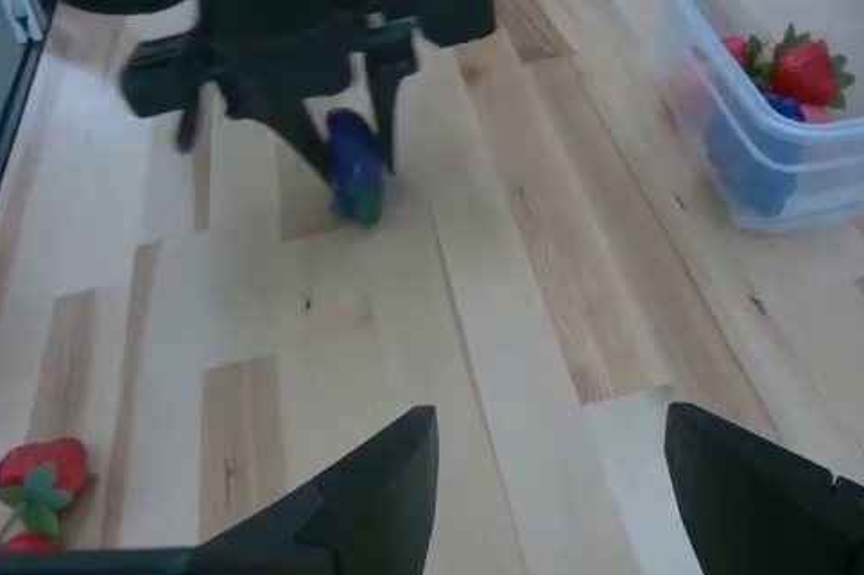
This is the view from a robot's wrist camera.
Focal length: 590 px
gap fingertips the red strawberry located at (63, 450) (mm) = 251
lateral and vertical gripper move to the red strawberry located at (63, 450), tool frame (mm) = 203 to the left, then 84 down
